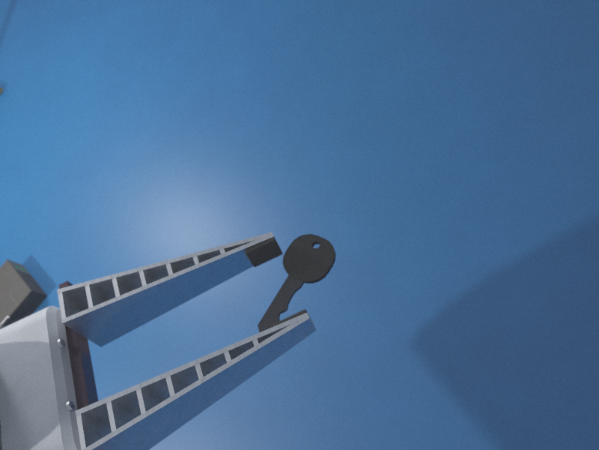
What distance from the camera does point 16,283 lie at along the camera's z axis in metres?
0.717

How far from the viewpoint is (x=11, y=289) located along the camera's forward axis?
0.716 m

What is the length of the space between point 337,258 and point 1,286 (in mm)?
445

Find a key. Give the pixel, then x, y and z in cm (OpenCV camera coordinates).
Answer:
(299,272), at (0.0, 2.4, 28.4)

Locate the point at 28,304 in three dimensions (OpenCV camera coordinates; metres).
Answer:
(-0.346, 0.102, 0.714)

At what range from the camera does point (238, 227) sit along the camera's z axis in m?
0.663

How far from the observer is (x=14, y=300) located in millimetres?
708

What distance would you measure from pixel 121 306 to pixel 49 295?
0.501 meters

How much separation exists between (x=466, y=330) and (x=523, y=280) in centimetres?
7.1

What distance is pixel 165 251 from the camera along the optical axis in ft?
2.259

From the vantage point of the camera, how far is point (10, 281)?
0.722 meters

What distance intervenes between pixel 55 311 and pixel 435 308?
0.368 m

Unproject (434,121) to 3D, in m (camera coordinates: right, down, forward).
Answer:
(0.150, -0.115, 0.622)

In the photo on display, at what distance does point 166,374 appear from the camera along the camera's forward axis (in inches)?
10.16

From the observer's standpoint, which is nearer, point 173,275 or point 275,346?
point 275,346

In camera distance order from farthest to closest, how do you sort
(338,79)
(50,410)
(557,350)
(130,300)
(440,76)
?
(338,79)
(440,76)
(557,350)
(130,300)
(50,410)

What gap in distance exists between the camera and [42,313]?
29.1 cm

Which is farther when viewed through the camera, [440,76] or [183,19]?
[183,19]
